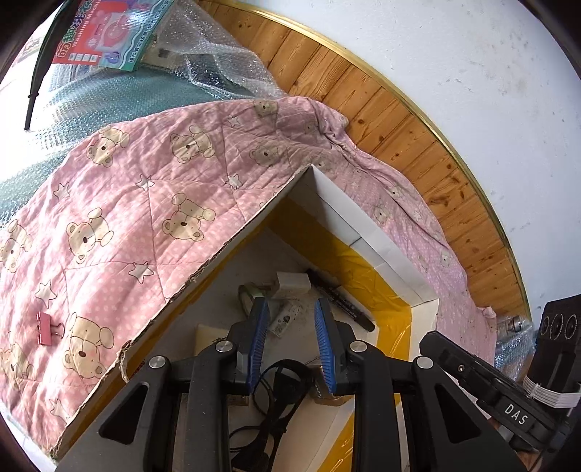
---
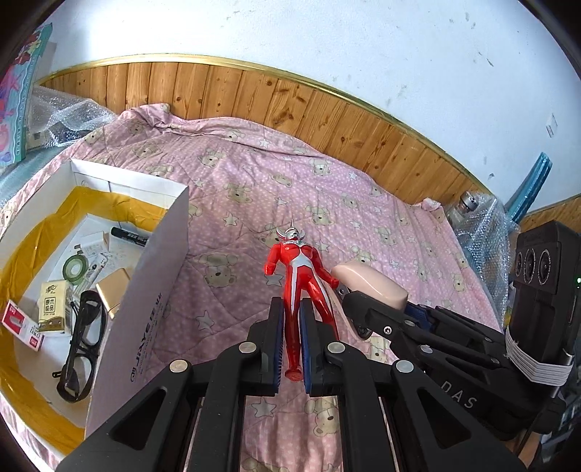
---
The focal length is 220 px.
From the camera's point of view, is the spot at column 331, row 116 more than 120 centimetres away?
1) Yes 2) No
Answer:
2)
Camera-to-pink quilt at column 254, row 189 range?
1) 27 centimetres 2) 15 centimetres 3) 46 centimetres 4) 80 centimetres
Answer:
3)
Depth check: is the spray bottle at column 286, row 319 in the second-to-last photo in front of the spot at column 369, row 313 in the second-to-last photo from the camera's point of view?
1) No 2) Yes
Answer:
2)
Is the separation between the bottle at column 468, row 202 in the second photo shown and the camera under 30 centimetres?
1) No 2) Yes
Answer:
1)
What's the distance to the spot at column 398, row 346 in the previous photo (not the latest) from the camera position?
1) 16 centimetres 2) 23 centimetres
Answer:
2)
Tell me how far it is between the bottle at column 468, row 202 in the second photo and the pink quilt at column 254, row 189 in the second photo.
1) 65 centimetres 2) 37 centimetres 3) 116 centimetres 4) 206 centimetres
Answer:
1)
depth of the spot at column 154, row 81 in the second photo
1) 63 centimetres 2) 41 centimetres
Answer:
2)
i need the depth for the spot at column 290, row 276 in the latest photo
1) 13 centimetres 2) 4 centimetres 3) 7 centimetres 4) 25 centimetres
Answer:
1)
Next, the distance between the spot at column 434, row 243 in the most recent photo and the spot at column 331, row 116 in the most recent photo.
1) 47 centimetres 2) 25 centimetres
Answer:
1)
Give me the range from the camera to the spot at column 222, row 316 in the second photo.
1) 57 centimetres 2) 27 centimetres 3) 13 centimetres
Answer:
2)
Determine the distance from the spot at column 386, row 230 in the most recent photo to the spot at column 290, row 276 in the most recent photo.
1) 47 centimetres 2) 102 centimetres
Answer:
1)
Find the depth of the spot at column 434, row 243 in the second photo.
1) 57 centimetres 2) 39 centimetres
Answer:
1)
